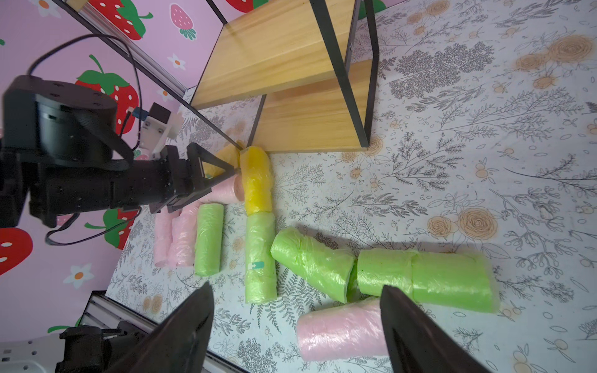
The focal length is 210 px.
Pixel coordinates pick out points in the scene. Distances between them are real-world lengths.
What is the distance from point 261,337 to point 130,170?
305 mm

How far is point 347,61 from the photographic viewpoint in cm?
24.8

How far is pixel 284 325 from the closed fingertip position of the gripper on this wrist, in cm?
29.2

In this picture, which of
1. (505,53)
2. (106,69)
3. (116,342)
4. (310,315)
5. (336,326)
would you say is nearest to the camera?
(336,326)

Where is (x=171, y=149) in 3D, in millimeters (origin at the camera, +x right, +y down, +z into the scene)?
(-166, -42, 282)

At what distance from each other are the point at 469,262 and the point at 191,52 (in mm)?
896

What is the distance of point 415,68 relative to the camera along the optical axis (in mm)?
393

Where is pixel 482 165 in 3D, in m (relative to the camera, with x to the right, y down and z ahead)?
(0.262, -0.023, 0.290)

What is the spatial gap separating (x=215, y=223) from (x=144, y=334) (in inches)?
11.14

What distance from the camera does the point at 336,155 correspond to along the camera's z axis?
0.41m

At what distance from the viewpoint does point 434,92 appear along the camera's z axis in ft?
1.18

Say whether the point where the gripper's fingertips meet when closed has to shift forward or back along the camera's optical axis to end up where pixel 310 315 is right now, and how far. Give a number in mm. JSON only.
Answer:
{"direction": "forward", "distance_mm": 194}

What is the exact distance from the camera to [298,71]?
275 mm

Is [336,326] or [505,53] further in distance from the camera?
[505,53]

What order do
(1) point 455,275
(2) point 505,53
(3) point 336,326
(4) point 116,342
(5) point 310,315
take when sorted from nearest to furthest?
(1) point 455,275 < (3) point 336,326 < (5) point 310,315 < (2) point 505,53 < (4) point 116,342

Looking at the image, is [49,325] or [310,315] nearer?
[310,315]

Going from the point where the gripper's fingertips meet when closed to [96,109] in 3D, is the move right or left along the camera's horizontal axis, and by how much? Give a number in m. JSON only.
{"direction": "left", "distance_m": 0.184}

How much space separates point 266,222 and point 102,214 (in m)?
0.62

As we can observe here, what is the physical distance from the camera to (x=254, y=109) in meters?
0.58

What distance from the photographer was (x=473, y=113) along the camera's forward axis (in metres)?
0.32

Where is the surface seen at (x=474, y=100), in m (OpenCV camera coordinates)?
(0.281, -0.120, 0.325)

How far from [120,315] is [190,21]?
2.587 feet

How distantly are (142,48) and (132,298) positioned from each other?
0.76m

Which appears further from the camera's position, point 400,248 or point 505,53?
point 505,53

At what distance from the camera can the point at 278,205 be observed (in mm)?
428

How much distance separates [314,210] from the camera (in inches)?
15.19

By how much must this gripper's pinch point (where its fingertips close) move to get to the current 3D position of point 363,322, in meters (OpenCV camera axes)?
(0.083, 0.106, 0.157)
